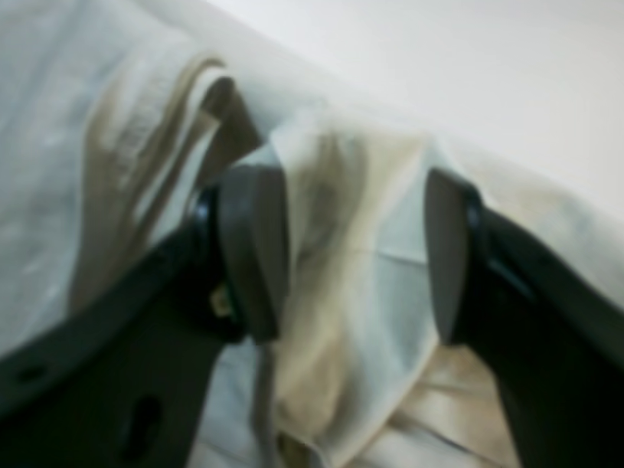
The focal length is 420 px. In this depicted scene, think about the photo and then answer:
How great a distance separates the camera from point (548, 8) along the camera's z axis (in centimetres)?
17.8

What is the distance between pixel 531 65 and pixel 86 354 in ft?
0.641

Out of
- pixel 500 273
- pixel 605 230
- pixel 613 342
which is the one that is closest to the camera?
pixel 613 342

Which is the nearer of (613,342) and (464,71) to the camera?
(613,342)

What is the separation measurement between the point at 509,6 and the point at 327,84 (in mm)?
91

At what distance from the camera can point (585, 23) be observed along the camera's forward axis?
17.8 centimetres

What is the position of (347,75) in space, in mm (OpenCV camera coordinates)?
(15, -67, 176)

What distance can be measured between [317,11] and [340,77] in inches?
1.18

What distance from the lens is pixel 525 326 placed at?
0.072m

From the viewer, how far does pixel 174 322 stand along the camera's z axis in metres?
0.081

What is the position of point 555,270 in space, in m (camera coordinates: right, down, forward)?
(0.045, 0.007, 0.073)

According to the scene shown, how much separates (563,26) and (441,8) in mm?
57

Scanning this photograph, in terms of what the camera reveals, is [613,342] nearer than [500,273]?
Yes

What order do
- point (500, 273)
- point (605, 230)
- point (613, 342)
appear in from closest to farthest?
1. point (613, 342)
2. point (500, 273)
3. point (605, 230)

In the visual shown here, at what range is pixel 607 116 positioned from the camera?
0.175 meters

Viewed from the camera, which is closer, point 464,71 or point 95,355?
point 95,355

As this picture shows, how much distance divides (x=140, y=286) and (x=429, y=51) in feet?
0.507

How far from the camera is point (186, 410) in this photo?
0.281 feet

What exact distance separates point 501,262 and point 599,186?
13.4cm

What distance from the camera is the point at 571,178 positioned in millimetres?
174

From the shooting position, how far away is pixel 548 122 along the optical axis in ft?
0.575

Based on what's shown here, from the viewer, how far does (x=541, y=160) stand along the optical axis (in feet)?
0.572

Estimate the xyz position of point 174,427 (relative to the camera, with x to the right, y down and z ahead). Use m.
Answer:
(-0.025, 0.036, 0.082)
